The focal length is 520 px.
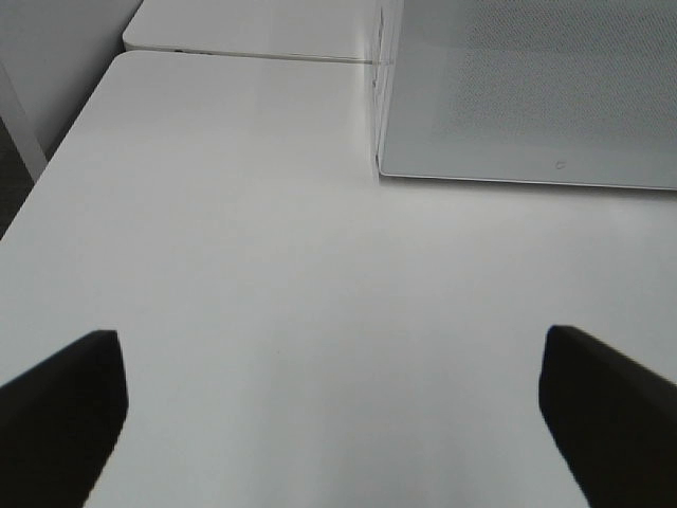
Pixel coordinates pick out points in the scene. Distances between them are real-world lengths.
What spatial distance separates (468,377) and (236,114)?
15.18 inches

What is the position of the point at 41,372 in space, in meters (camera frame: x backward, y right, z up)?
(-0.095, -0.053, -0.025)

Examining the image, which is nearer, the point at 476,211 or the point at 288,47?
the point at 476,211

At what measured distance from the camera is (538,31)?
1.313 feet

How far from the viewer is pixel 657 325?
0.416 m

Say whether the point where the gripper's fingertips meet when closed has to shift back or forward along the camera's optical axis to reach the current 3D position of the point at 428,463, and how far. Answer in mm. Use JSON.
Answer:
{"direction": "forward", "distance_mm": 220}

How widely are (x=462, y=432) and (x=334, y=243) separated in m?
0.190

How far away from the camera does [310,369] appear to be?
384 mm

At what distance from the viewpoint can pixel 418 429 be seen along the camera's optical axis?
35.6 cm

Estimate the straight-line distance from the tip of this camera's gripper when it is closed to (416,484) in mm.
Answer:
252

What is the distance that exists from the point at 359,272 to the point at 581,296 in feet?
0.601

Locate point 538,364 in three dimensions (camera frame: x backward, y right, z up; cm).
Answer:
(-38.9, 15.0, -9.9)

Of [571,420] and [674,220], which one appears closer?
[571,420]

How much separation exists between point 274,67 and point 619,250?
0.447 metres

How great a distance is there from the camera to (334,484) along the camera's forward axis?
330 millimetres

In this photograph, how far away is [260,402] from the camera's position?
36.6 centimetres

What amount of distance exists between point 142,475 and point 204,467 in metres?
0.038

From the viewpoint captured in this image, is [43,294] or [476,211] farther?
[476,211]

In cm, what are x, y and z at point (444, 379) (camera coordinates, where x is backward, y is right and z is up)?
(-38.1, 7.9, -10.8)

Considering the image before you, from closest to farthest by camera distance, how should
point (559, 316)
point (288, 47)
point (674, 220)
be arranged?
point (559, 316), point (674, 220), point (288, 47)

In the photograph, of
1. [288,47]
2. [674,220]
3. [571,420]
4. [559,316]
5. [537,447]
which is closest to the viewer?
[571,420]

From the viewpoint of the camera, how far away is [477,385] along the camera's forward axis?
0.378 meters

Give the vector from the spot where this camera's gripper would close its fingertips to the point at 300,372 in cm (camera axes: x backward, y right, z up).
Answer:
(-26.2, -2.6, -7.1)

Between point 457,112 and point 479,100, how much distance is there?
0.067 feet

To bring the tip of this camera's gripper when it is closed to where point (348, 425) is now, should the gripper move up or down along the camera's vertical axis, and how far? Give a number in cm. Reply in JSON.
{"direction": "down", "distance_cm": 10.1}

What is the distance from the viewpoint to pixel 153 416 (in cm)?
35.8

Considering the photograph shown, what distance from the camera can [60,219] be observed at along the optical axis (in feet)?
1.584
